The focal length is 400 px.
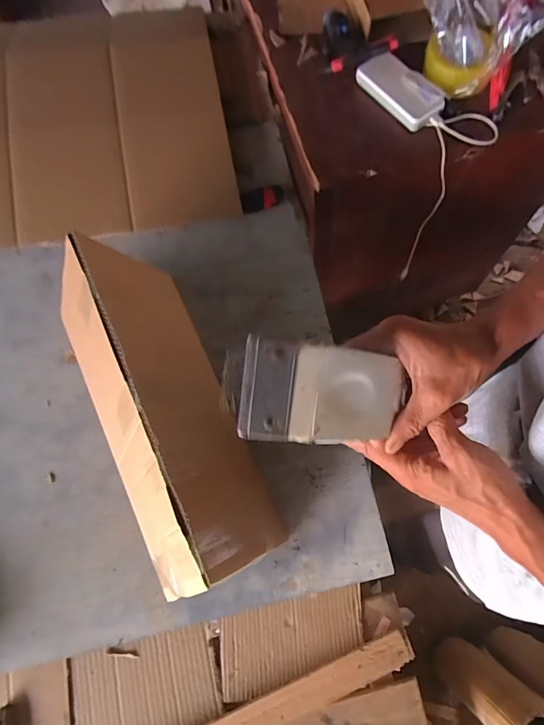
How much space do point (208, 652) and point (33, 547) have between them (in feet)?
0.988

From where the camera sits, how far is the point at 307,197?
2.801 ft

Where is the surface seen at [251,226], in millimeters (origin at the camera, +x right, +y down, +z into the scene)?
(-31, -247, 798)

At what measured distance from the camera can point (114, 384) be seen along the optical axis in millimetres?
557

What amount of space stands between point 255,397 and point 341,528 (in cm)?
41.0

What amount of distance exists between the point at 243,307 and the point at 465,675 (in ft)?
3.960

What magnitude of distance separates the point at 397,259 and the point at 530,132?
1.176 feet

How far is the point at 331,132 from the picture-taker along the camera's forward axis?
80.2cm

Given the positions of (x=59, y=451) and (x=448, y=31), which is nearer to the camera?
(x=59, y=451)

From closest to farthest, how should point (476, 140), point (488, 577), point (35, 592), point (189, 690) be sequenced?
point (488, 577) < point (189, 690) < point (35, 592) < point (476, 140)

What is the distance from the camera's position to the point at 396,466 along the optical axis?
31.6 cm

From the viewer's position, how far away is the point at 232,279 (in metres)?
0.764

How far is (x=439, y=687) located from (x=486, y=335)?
138.2cm

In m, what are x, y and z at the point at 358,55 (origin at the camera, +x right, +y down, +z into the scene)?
(0.170, -0.568, 0.815)

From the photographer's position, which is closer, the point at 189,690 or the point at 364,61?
the point at 189,690

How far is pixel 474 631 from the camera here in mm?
1074

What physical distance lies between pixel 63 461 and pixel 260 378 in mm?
526

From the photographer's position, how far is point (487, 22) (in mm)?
792

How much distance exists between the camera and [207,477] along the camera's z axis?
0.514 meters

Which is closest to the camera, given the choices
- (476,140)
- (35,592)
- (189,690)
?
(189,690)

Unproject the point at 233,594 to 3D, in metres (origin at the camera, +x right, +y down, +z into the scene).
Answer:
(-0.055, 0.344, 0.569)

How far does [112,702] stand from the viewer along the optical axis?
1.728 ft

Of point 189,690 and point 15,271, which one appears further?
point 15,271
